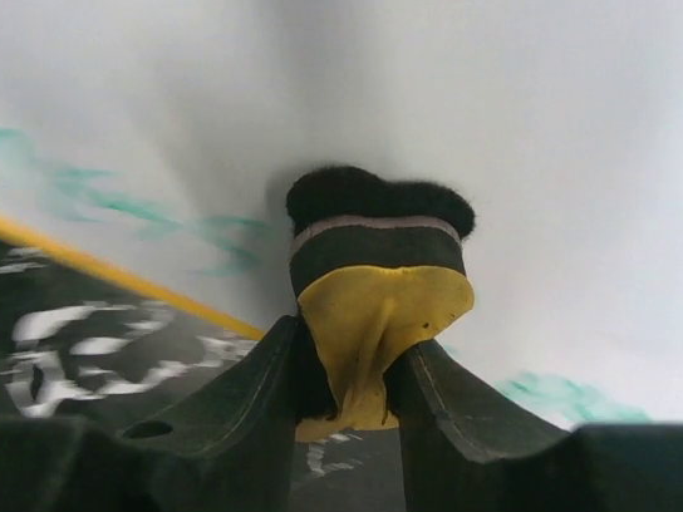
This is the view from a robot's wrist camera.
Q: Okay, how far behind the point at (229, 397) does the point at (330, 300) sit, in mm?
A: Approximately 25 millimetres
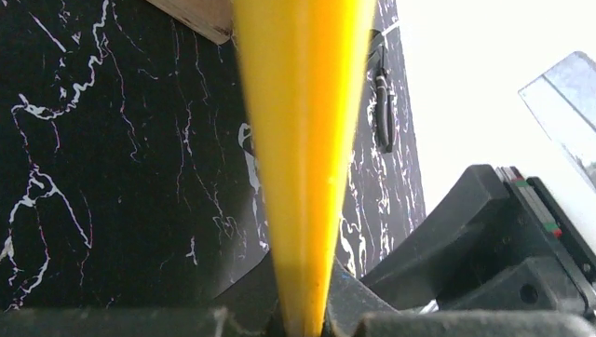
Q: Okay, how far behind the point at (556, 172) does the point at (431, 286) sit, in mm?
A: Approximately 34 millimetres
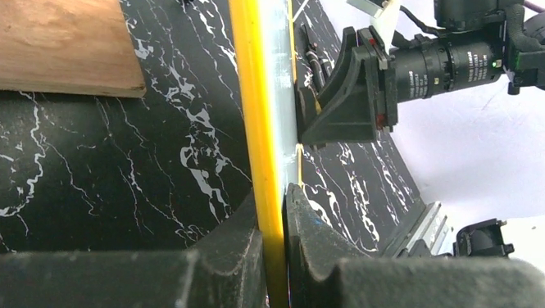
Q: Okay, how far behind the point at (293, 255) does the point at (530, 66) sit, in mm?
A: Approximately 215 millimetres
